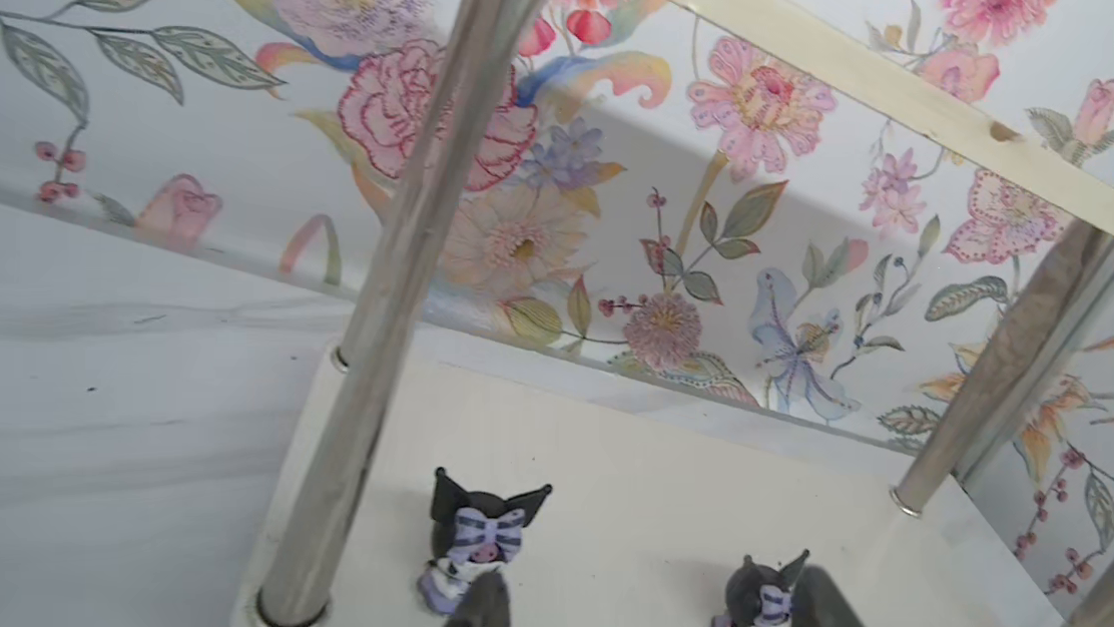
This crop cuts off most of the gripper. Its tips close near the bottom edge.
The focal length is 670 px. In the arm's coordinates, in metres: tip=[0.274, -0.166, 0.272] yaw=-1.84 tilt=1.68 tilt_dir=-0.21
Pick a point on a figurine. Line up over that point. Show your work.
Figurine: at (479, 524)
Spot straight below the gripper: below the picture
Offset right in the picture: about -0.006 m
Offset up in the picture: about 0.157 m
Picture right, in the arm's axes = (cos(yaw), sin(yaw)) = (cos(-1.84), sin(-1.84)) = (-0.266, -0.964)
Picture up, in the arm's axes = (-sin(yaw), cos(yaw)) = (0.964, -0.266)
Move = offset right * picture right + offset up * picture up = -0.006 * (-0.266, -0.964) + 0.157 * (0.964, -0.266) = (0.153, -0.036) m
Goal = tip + move = (0.274, -0.166) + (0.153, -0.036) = (0.427, -0.202) m
Length of the move = sqrt(0.153^2 + (-0.036)^2) = 0.157 m
Lined up before moving (within 0.02 m)? 0.157 >= 0.02, so no
